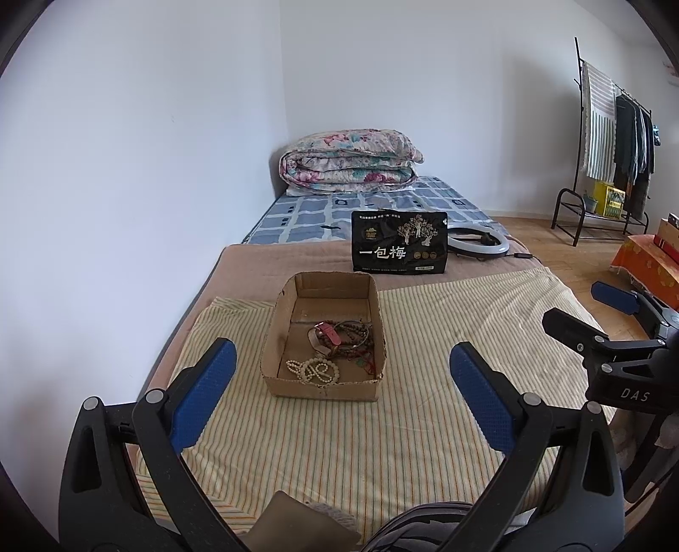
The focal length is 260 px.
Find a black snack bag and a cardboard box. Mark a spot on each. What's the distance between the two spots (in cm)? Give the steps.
Black snack bag: at (390, 242), depth ≈ 61.5 cm
Cardboard box: at (312, 297), depth ≈ 55.3 cm
Offset across the image ≈ 21.6 cm
Depth offset = 61.5 - 55.3 = 6.2 cm
Distance = √(offset across the image² + depth offset²) = √(21.6² + 6.2²) = 22.5 cm
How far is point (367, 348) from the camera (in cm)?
42.7
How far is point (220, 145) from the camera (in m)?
0.694
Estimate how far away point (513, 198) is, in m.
1.772
